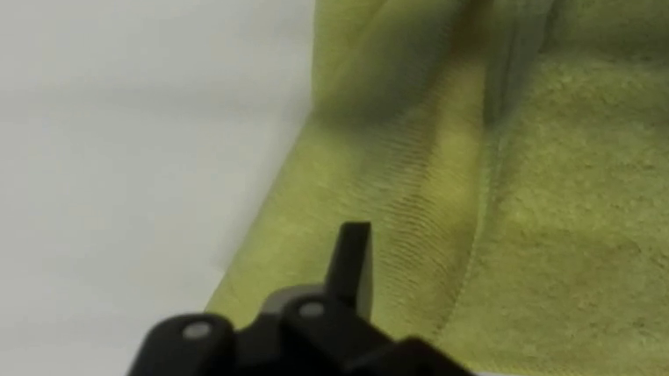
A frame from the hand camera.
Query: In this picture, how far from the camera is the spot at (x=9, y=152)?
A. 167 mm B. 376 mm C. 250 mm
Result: C
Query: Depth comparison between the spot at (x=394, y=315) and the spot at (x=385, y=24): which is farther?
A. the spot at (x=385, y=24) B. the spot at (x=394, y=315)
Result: B
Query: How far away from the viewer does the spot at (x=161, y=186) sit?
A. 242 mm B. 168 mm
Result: A
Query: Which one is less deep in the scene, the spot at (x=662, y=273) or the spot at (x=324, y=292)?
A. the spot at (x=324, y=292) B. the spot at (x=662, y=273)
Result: A
